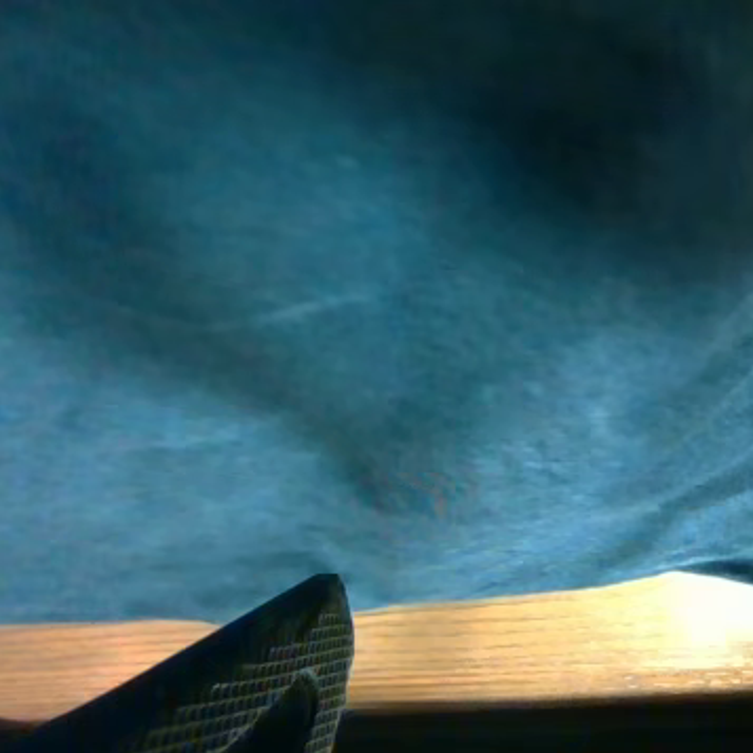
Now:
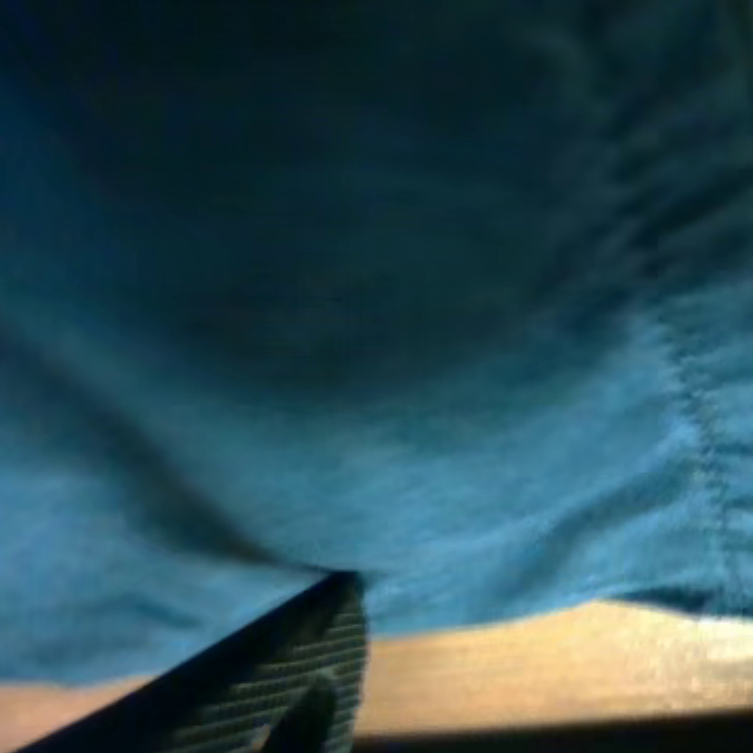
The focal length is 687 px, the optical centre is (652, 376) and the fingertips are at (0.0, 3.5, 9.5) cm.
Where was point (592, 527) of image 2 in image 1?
[688, 507]
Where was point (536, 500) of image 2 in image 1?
[670, 480]
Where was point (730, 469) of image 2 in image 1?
out of view
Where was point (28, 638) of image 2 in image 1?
[198, 580]
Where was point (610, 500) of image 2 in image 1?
[708, 486]
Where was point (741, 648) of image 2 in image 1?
out of view
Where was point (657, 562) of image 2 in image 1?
[735, 537]
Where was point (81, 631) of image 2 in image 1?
[240, 574]
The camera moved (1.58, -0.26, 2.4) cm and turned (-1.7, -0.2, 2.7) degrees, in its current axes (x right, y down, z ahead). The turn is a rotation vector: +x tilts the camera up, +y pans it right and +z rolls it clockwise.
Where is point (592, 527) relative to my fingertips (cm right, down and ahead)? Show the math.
In image 1: (688, 507)
Lens distortion: small
With the camera's turn undone = (688, 507) rotated by (1.7, 0.2, -2.7) degrees = (696, 484)
Disparity in x = 696 − 592 = 104 px
Pixels from centre = 696 − 652 = 44 px
Depth = (focal length × move right − pixels from centre × move ahead) ÷ disparity = (687 × 1.58 − 44 × 2.4) ÷ 104 = (1085.46 − 105.6) ÷ 104 = 979.86 ÷ 104 = 9.4 cm
Right of the camera = (x − centre x) × depth ÷ focal length = (592 − 652) × 9.4 ÷ 687 = -0.8 cm
Down from the camera = (y − centre y) × depth ÷ focal length = (527 − 376) × 9.4 ÷ 687 = 2.1 cm
From the fingertips = (right, down, depth) − fingertips = (-0.8, 2.1, 9.4) − (0.0, 3.5, 9.5) = (-0.8, -1.4, -0.1) cm
Between the fingers? maybe
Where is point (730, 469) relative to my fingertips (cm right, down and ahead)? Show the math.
In image 1: out of view, so can't triangulate
Depth ≈ 8.7 cm
Right of the camera = (x − centre x) × depth ÷ focal length = (730 − 652) × 8.7 ÷ 687 = 1.0 cm
Down from the camera = (y − centre y) × depth ÷ focal length = (469 − 376) × 8.7 ÷ 687 = 1.2 cm
From the fingertips = (right, down, depth) − fingertips = (1.0, 1.2, 8.7) − (0.0, 3.5, 9.5) = (1.0, -2.3, -0.8) cm
Between the fingers? no
